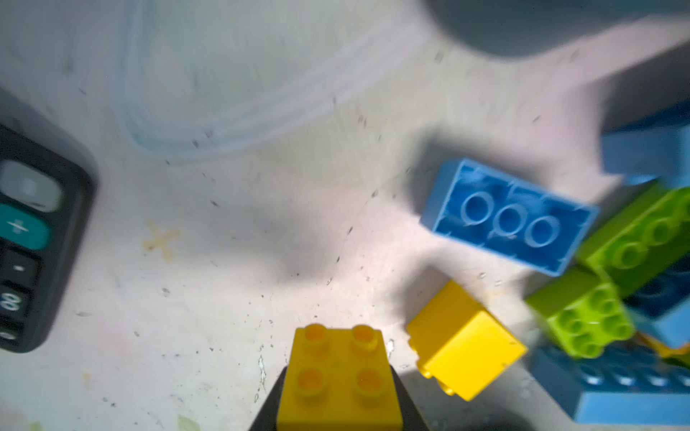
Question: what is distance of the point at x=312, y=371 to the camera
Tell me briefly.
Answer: 2.9 inches from the camera.

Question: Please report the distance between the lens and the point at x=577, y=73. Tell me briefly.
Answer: Depth: 4.3 inches.

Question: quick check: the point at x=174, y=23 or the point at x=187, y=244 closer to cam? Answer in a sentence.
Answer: The point at x=174, y=23 is closer to the camera.

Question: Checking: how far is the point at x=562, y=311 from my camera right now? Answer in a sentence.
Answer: It's about 4.9 inches away.

